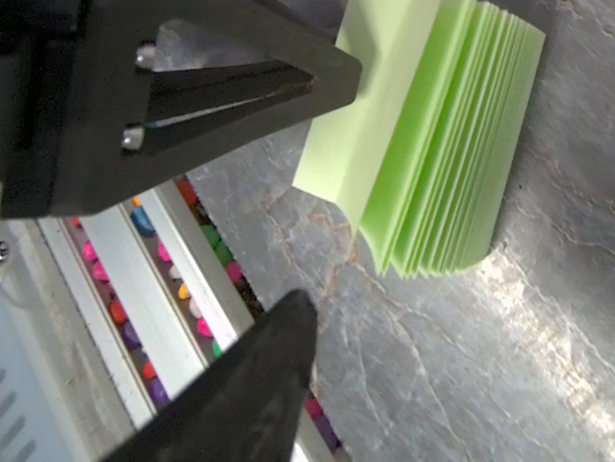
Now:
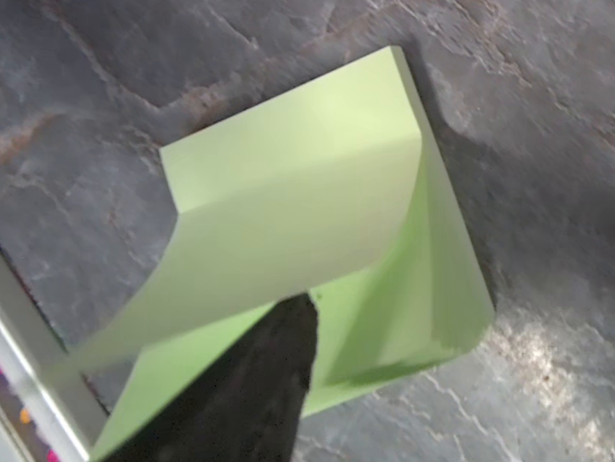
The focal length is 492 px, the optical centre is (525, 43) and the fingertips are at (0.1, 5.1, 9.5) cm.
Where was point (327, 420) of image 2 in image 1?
[417, 288]
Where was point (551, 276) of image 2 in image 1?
[599, 170]
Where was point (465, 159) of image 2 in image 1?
[529, 78]
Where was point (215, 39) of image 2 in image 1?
out of view
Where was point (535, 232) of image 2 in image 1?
[586, 134]
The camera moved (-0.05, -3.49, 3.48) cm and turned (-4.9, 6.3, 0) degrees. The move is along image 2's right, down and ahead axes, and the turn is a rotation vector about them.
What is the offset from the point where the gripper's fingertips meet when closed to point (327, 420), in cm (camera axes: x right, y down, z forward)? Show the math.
Same point in image 1: (417, 288)
Lens distortion: small
Without the rotation = (417, 288) rotated by (4.9, -6.3, 0) degrees = (364, 244)
Disparity in y = 244 - 420 = -176 px
Pixels from centre = 244 - 43 = 201 px
Depth = (focal length · move down - pixels from centre · move ahead) / disparity = (492 · (-3.49) - 201 · 3.48) / (-176) = (-1717.08 - 699.48) / (-176) = -2416.56 / (-176) = 13.7 cm
Right of the camera ≈ -5.6 cm
Down from the camera ≈ 9.8 cm
From the fingertips = (right, down, depth) - fingertips = (-5.6, 9.8, 13.7) - (0.1, 5.1, 9.5) = (-5.7, 4.7, 4.2) cm
Would closing now pinch that exact spot? no
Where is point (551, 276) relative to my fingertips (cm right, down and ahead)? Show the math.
Same point in image 1: (599, 170)
Lens distortion: small
Without the rotation = (599, 170) rotated by (4.9, -6.3, 0) degrees = (544, 125)
Disparity in y = 125 - 276 = -151 px
Pixels from centre = 125 - 43 = 82 px
Depth = (focal length · move down - pixels from centre · move ahead) / disparity = (492 · (-3.49) - 82 · 3.48) / (-151) = (-1717.08 - 285.36) / (-151) = -2002.44 / (-151) = 13.3 cm
Right of the camera ≈ 0.7 cm
Down from the camera ≈ 5.9 cm
From the fingertips = (right, down, depth) - fingertips = (0.7, 5.9, 13.3) - (0.1, 5.1, 9.5) = (0.6, 0.8, 3.8) cm
Would closing now pinch that exact spot? no
